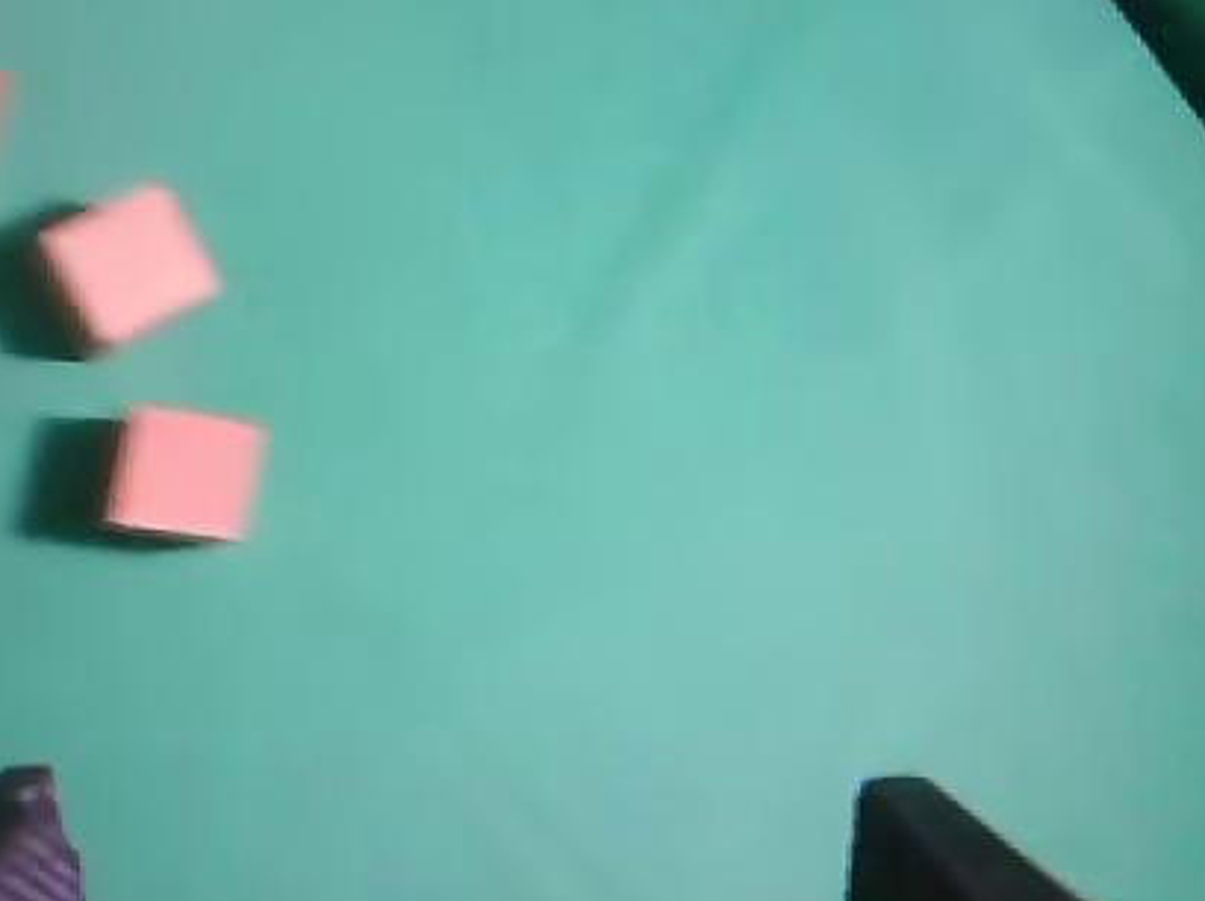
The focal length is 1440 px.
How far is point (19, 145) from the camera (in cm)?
37.0
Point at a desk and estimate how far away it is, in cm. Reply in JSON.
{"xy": [702, 378], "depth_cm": 43.6}
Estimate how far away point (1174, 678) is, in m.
0.48
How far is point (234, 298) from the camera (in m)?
0.39
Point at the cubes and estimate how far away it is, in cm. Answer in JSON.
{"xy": [139, 263], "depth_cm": 35.3}
